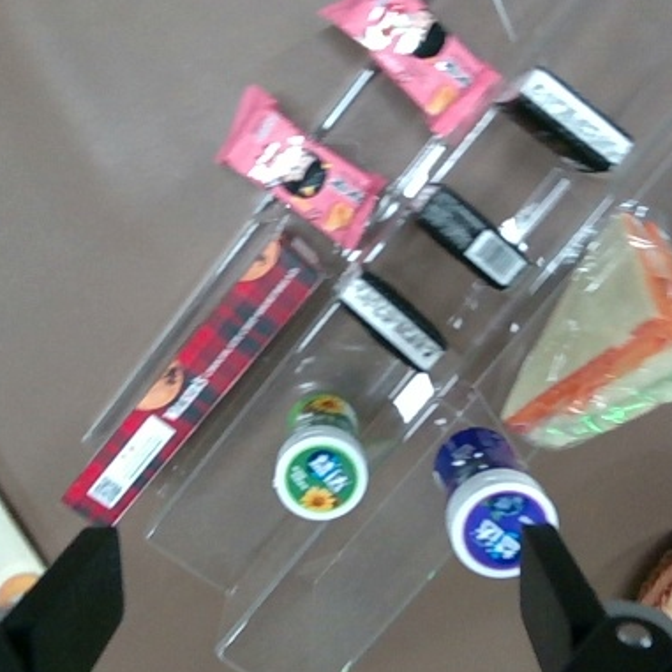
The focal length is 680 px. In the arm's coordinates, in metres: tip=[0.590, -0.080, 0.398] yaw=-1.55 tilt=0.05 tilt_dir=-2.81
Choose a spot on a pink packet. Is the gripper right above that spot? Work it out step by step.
Pink packet: at (380, 13)
Where the gripper would land: (348, 307)
Error right in the image: about 0.025 m
Error up in the image: about 0.187 m
Image right, in the arm's axes = (cos(yaw), sin(yaw)) = (cos(-1.55), sin(-1.55)) = (0.021, -1.000)
Image up, in the arm's axes = (-sin(yaw), cos(yaw)) = (1.000, 0.021)
Move = error right * image right + error up * image up = 0.025 * (0.021, -1.000) + 0.187 * (1.000, 0.021) = (0.188, -0.021) m
Goal = tip + move = (0.590, -0.080) + (0.188, -0.021) = (0.778, -0.101) m
Length of the move = sqrt(0.188^2 + (-0.021)^2) = 0.189 m
Lined up (within 0.02 m)? 0.189 >= 0.02, so no
